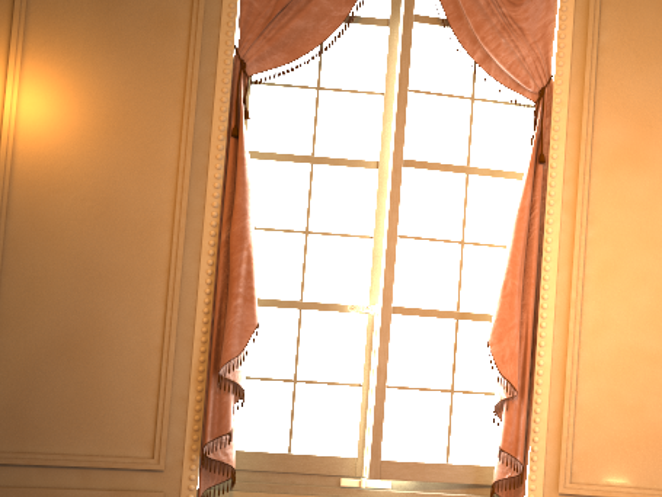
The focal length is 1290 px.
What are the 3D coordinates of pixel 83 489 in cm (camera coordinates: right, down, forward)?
(-93, 93, 513)

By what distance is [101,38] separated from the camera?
5.31m

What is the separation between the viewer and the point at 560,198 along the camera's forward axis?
17.2 feet

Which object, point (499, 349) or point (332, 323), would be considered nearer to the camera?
point (499, 349)

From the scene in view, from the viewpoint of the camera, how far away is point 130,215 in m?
5.27

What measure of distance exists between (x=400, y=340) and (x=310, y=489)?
72cm

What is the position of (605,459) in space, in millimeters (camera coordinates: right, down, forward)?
(1089, 845, 5034)

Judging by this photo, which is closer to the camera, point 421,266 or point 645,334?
point 645,334

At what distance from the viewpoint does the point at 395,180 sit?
544 centimetres

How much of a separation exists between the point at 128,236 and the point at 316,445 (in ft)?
3.75

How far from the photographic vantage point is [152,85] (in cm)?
534

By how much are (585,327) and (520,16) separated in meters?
1.33

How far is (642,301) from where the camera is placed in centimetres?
507

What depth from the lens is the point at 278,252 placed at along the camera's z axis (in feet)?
18.3

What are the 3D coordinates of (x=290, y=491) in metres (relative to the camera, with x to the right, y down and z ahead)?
(-0.17, 1.01, 5.42)

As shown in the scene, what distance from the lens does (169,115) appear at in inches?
210

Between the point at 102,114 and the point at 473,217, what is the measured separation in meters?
1.53

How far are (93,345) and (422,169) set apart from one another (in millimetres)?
1495

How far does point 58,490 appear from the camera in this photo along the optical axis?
5.07 m

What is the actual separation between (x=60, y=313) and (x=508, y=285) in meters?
1.73
